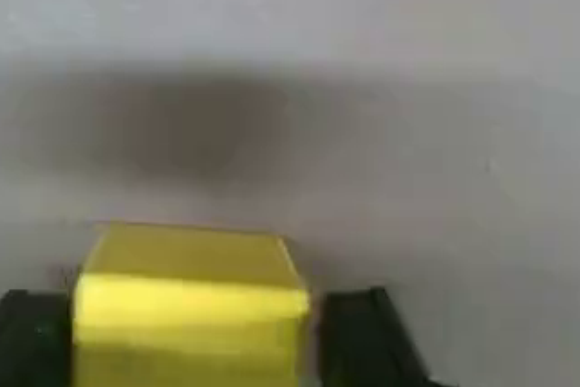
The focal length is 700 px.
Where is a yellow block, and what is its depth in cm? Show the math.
Location: (190, 313)
Edge pixels: (75, 360), (297, 377)
Apparent size = sqrt((297 - 75)^2 + (377 - 360)^2) = 223 px
True size ≈ 4.2 cm
Depth = focal length * true size / apparent size = 700 * 4.2 / 223 = 13.2 cm
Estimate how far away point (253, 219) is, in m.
0.194
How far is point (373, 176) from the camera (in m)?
0.197
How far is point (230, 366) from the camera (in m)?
0.133
